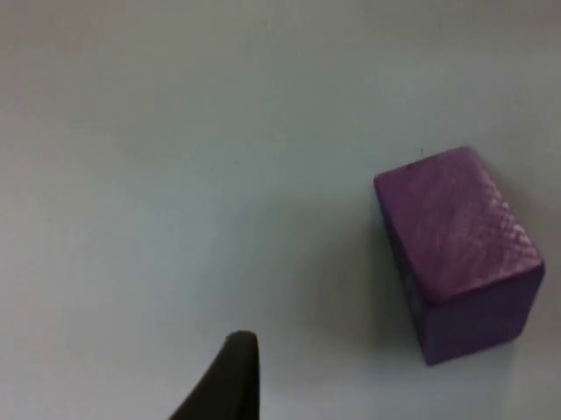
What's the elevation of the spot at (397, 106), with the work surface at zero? 0.0 inches
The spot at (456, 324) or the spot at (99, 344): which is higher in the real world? the spot at (456, 324)
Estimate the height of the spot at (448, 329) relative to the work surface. 1.0 inches
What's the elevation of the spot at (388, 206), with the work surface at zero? 0.6 inches
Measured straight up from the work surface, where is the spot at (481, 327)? 0.8 inches
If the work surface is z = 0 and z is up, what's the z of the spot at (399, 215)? 0.7 inches
